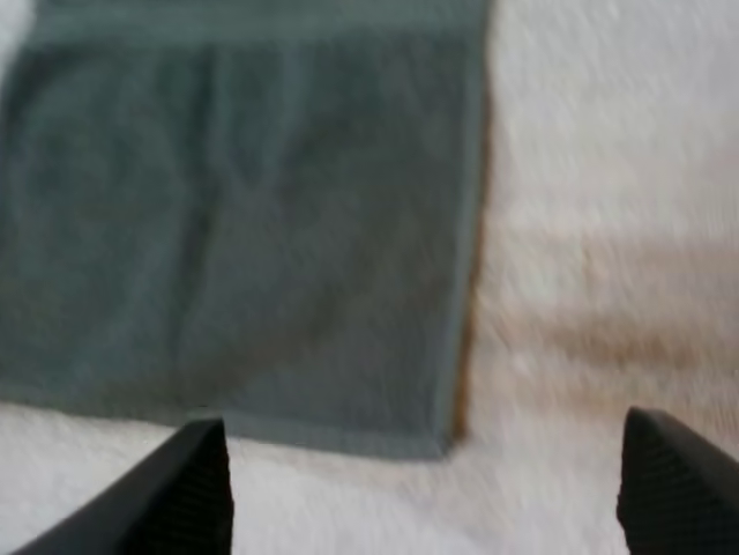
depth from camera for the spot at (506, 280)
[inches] 12.7 in
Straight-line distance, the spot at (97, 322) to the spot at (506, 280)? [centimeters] 22.5 cm
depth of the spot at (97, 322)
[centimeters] 39.1 cm
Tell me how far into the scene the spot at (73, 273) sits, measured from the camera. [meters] 0.398 m
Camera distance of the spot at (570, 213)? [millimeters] 315 mm
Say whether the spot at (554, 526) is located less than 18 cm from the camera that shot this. nope
